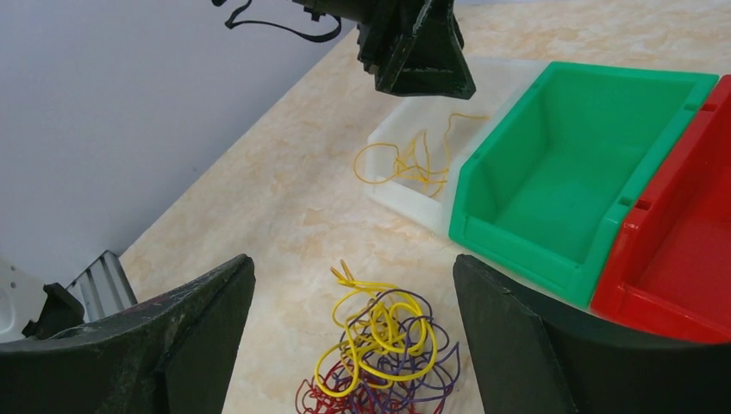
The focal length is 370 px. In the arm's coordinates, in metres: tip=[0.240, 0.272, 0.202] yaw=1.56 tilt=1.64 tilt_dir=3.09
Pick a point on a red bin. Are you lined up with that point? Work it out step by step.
Red bin: at (681, 259)
Where the gripper would land if it went straight down: (468, 401)
Offset right in the image ~ 0.170 m
Offset up in the image ~ 0.070 m
Image right, in the arm's axes = (cos(yaw), sin(yaw)) = (cos(1.56), sin(1.56)) = (0.011, 1.000)
Image up, in the arm's axes = (-sin(yaw), cos(yaw)) = (-1.000, 0.011)
Move = offset right * image right + offset up * image up = 0.170 * (0.011, 1.000) + 0.070 * (-1.000, 0.011) = (-0.068, 0.171) m
New position = tip + move = (0.240, 0.272) + (-0.068, 0.171) = (0.172, 0.443) m
Distance to move = sqrt((-0.068)**2 + 0.171**2) = 0.184 m
Lined up (within 0.02 m)? 0.184 >= 0.02, so no
